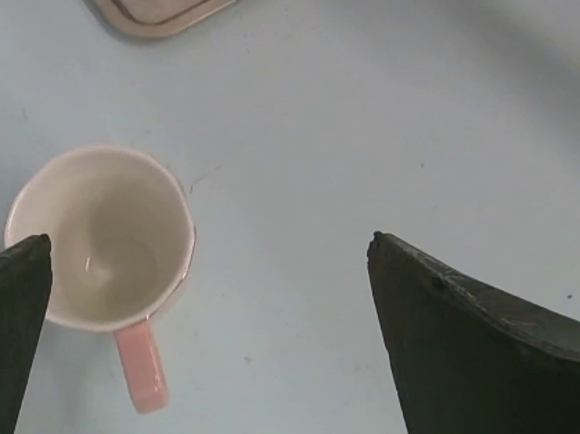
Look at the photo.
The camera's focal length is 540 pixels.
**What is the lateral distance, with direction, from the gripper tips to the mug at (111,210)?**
left: 0.057 m

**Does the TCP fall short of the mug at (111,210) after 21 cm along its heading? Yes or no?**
no

